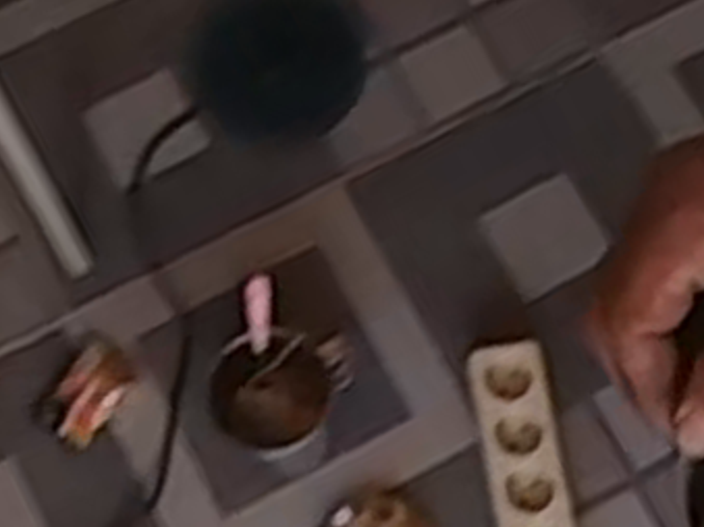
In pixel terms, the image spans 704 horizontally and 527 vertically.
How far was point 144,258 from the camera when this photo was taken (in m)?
1.276

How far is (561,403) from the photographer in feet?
4.103

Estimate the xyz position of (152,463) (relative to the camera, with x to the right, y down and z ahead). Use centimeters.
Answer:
(-14.8, 15.0, 121.7)

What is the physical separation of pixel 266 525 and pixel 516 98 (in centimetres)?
39.3

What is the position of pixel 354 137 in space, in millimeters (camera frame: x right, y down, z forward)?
(2, -100, 1302)

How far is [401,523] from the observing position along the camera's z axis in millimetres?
1213

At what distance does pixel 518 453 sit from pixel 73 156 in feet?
1.397

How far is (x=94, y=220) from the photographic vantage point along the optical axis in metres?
1.288

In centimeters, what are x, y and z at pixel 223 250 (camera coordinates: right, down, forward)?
(-10.0, -1.0, 128.0)

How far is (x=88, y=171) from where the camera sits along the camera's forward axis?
1300 millimetres

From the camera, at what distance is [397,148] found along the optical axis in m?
1.295

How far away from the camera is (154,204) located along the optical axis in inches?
50.74

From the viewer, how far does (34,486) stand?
1.215 m

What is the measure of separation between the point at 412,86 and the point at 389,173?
0.248 feet

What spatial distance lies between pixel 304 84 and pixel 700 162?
0.903m

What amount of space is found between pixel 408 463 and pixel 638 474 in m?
0.174

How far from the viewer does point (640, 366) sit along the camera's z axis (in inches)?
17.37
